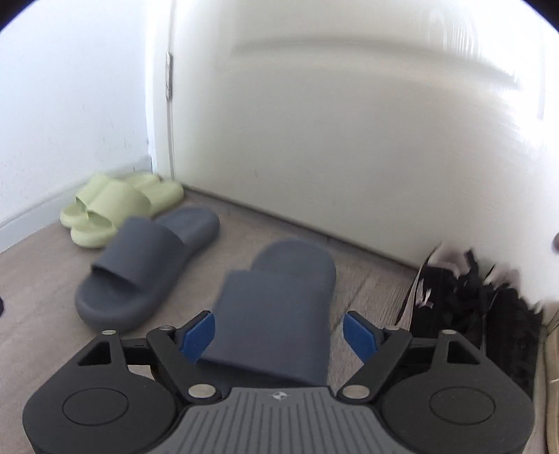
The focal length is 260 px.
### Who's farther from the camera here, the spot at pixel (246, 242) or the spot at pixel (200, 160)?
the spot at pixel (200, 160)

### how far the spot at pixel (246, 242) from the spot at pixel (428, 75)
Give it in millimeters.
330 mm

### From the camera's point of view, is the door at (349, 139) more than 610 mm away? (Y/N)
N

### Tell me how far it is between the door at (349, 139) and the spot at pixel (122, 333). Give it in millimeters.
351 mm

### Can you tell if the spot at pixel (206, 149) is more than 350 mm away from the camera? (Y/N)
Y

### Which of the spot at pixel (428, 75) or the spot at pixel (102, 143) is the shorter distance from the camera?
the spot at pixel (428, 75)

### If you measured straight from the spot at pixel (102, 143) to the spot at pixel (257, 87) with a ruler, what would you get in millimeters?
407 mm

